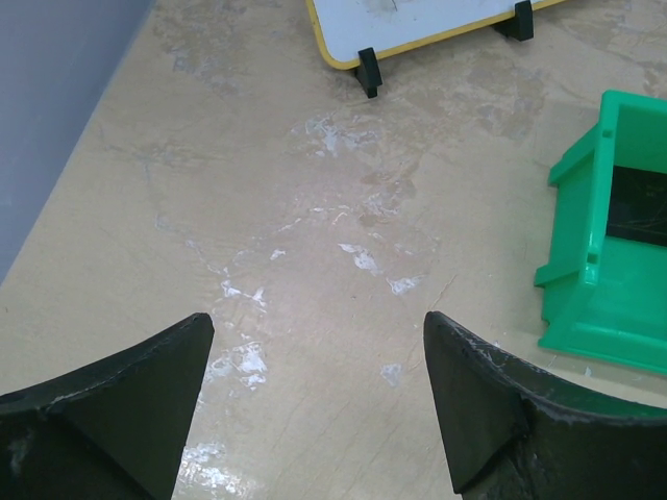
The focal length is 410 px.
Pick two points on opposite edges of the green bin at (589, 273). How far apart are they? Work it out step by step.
Real span ≈ 17.6 cm
Opposite edges: (600, 106), (600, 358)
Span in pixels = 358 - 106 = 252 px
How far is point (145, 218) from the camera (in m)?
0.35
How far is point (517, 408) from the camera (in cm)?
7.4
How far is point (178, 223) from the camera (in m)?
0.35
